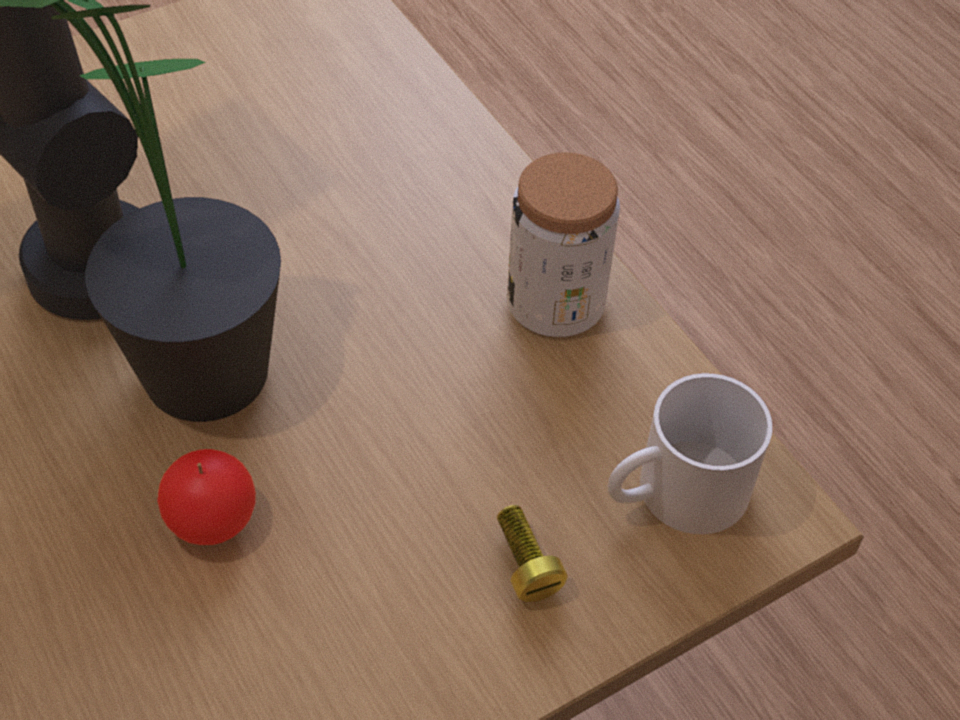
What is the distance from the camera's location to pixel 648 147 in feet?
7.789

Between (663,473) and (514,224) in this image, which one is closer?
(663,473)

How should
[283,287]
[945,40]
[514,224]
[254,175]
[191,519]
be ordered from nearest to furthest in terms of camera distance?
1. [191,519]
2. [514,224]
3. [283,287]
4. [254,175]
5. [945,40]

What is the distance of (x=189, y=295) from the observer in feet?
3.214

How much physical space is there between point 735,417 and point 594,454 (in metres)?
0.111

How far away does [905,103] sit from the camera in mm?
2460

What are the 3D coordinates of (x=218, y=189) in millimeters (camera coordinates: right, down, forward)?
(-228, -149, 1217)

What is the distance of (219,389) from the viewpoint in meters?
1.026

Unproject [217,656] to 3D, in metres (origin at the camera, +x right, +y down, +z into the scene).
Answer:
(-0.178, 0.201, 0.947)

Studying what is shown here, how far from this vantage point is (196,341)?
0.958 meters

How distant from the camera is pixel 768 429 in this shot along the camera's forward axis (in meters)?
0.970

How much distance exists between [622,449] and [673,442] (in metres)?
0.039

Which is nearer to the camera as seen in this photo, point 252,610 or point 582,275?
point 252,610

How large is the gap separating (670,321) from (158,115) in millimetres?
507

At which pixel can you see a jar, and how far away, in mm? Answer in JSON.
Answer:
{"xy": [562, 243], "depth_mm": 1032}

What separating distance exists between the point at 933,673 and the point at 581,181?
1050 mm

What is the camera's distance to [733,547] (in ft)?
3.313

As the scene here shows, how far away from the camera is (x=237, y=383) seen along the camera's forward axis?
103.3 cm
